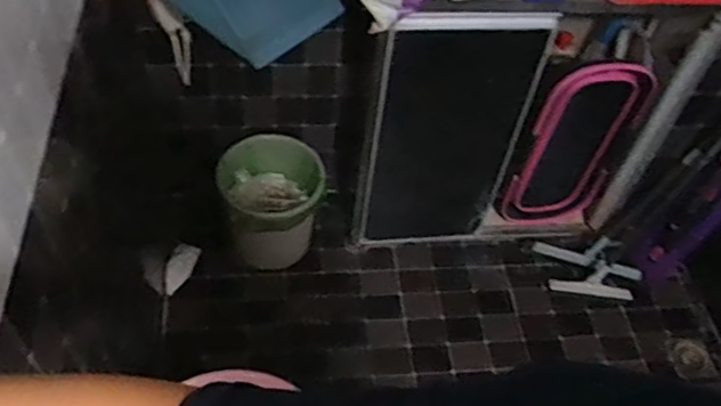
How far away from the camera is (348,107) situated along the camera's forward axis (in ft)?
5.447

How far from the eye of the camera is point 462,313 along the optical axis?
1.730m

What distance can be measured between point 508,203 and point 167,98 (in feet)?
3.009

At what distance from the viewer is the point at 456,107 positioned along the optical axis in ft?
5.058

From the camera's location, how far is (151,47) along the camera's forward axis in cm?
146.9

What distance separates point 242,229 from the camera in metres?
1.716

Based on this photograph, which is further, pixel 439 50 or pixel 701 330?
pixel 701 330

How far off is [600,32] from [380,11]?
0.608 meters

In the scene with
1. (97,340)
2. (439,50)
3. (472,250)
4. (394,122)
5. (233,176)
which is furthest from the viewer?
(472,250)

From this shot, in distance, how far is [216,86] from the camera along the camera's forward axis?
5.249 ft

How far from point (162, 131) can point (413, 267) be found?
748 millimetres

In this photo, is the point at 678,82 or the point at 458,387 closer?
the point at 678,82

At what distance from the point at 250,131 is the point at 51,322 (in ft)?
3.059

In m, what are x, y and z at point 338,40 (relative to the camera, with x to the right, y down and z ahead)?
(-0.050, -0.364, 1.490)

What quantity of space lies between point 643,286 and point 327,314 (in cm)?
85.9

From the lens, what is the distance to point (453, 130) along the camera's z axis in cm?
160.7

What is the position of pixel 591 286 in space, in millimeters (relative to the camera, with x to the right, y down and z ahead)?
(619, 225, 1783)

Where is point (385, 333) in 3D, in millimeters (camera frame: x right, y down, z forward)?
(62, 329, 1674)

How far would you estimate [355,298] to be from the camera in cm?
171.5

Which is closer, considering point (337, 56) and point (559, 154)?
point (337, 56)

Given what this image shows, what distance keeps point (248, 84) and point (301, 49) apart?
17.7cm

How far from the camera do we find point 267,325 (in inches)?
64.76

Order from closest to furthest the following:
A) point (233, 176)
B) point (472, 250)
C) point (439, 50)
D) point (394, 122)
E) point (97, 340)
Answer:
point (97, 340) → point (439, 50) → point (394, 122) → point (233, 176) → point (472, 250)
